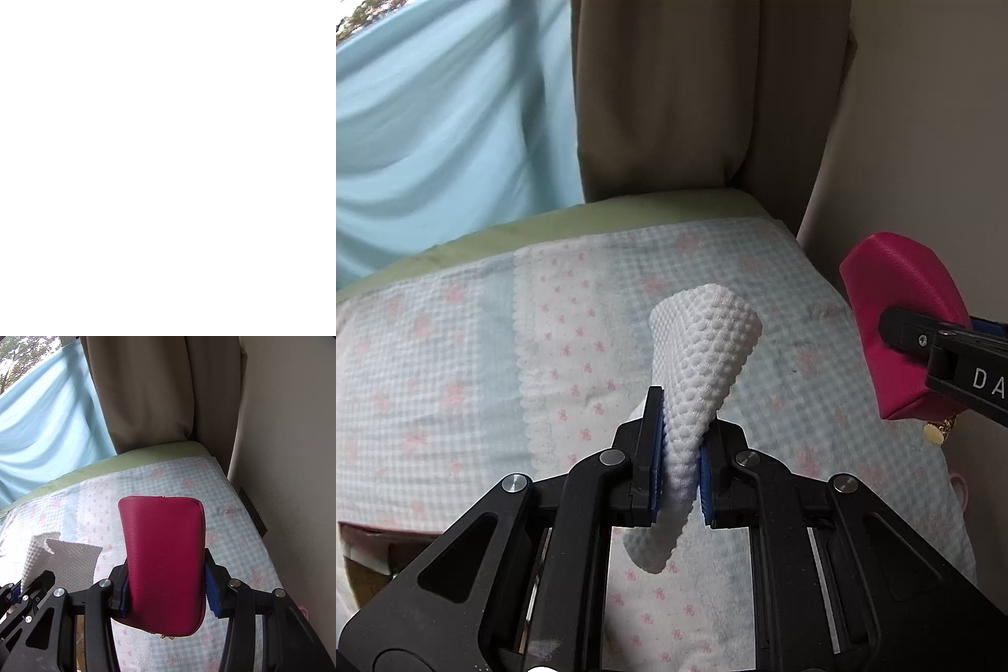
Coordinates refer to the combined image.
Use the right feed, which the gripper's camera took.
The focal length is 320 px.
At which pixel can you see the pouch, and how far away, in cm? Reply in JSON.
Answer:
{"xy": [904, 273], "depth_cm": 12.2}

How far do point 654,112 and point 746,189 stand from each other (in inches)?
11.60

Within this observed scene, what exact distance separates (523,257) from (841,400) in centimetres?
62.5

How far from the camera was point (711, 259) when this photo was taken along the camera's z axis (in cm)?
57.6

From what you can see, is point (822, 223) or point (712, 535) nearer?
point (712, 535)

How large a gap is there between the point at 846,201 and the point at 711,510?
2.321ft

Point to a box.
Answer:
[386, 558]

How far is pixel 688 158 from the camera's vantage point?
23.39 inches

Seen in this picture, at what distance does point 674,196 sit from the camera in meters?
0.677

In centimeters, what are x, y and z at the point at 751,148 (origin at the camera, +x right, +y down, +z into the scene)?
(17.1, -40.7, 59.0)

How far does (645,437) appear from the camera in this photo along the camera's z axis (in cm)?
8.7

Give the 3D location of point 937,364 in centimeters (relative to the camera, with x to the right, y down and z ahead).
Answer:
(9.5, 1.2, 8.5)

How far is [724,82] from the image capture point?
0.436 m

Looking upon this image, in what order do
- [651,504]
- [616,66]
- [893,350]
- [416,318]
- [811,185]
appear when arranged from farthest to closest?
[811,185]
[416,318]
[616,66]
[893,350]
[651,504]

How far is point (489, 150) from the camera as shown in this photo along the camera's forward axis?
0.614m

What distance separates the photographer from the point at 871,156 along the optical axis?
1.495 feet

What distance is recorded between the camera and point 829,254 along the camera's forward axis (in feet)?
2.251

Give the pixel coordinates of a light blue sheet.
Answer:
(422, 129)

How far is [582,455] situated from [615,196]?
21.84 inches

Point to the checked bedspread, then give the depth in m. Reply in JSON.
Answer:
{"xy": [473, 362], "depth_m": 0.444}

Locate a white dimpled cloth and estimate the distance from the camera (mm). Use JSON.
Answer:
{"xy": [706, 352], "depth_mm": 107}
